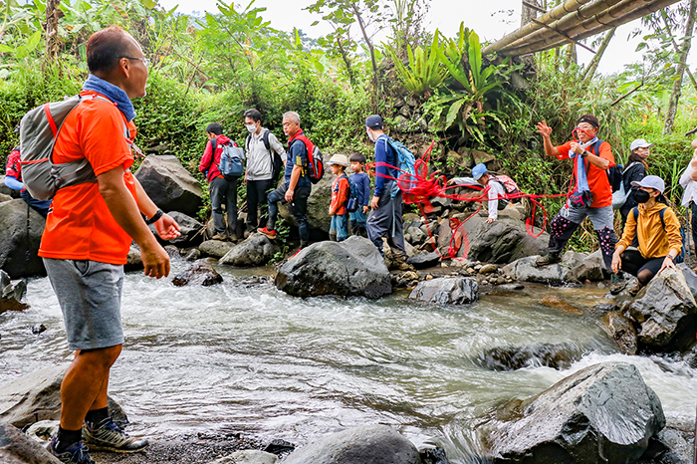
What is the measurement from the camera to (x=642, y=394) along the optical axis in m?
2.68

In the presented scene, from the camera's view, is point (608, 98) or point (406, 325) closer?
point (406, 325)

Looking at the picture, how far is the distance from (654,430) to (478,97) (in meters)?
8.57

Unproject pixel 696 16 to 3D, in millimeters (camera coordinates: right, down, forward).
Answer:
(7143, -4425, 8914)

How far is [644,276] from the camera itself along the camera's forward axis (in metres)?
5.39

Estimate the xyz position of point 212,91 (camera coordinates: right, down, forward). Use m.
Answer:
(-5.10, -5.28, 16.28)

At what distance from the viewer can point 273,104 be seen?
11773 millimetres

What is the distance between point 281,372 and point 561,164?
28.6 feet

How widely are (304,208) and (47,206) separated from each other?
4283 millimetres

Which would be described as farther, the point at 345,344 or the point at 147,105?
the point at 147,105

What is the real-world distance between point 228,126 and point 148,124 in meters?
2.34

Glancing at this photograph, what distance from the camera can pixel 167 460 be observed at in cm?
230

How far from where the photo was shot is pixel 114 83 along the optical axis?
2197mm

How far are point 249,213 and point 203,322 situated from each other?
4.74m

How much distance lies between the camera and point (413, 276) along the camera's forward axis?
7098 mm

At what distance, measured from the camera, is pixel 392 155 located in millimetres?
6848

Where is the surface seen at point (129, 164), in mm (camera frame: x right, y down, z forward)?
(-1021, -314, 2029)

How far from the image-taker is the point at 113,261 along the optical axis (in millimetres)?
2078

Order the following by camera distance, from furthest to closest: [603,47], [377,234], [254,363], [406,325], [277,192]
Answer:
[603,47] → [277,192] → [377,234] → [406,325] → [254,363]

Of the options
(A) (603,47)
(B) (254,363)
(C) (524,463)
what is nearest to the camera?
(C) (524,463)

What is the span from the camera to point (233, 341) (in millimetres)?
4496

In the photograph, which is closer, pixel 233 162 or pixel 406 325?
pixel 406 325

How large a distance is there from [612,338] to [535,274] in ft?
8.24
